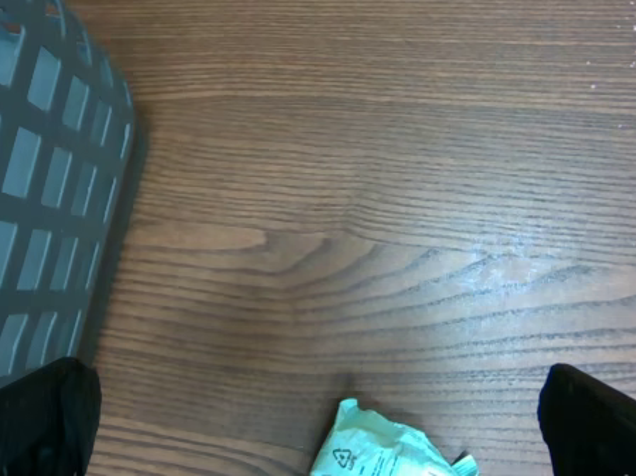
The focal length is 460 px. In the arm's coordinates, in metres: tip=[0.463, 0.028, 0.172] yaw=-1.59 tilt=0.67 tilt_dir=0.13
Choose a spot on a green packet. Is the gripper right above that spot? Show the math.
Green packet: pixel (376, 446)
Where the gripper would land: (349, 341)
Gap right in the image ≈ 0.014 m
Gap up in the image ≈ -0.051 m
Image right, in the arm's axes = (cos(yaw), sin(yaw)) = (cos(-1.59), sin(-1.59)) = (-0.019, -1.000)
Image up, in the arm's axes = (-sin(yaw), cos(yaw)) = (1.000, -0.019)
Move = gap right × image right + gap up × image up = 0.014 × (-0.019, -1.000) + (-0.051) × (1.000, -0.019) = (-0.051, -0.013) m
New position = tip + move = (0.463, 0.028) + (-0.051, -0.013) = (0.412, 0.015) m
Length of the move = √((-0.051)² + (-0.013)²) = 0.053 m
Lined up (within 0.02 m)? 0.053 ≥ 0.02, so no
